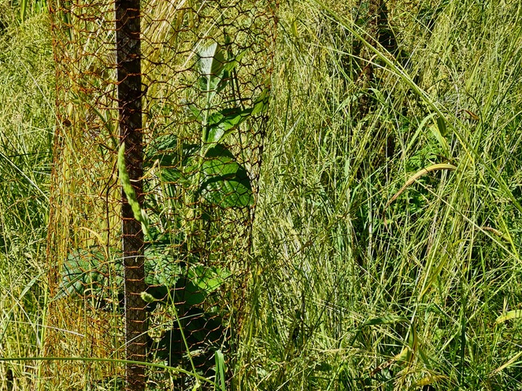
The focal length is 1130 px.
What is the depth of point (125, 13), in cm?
185.5
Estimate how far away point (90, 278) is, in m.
2.089
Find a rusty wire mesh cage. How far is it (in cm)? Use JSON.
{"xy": [179, 215], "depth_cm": 215.9}
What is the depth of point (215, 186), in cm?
207.2
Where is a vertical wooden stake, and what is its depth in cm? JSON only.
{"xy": [128, 134], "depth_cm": 193.2}
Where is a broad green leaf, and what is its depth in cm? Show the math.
Pixel: (223, 178)
Opposite edges: (207, 149), (240, 206)
Size in the image = √((240 − 207)² + (206 − 149)²) = 66 px
Physical size ≈ 12.1 cm
Distance from the camera = focal length × physical size / size in the image = 1130 × 12.1 / 66 = 207.2 cm
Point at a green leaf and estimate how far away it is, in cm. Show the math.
Pixel: (231, 119)
Opposite edges: (207, 131), (266, 98)
Size in the image = √((266 − 207)² + (131 − 98)²) = 68 px
Physical size ≈ 12.2 cm
Distance from the camera = focal length × physical size / size in the image = 1130 × 12.2 / 68 = 202.7 cm
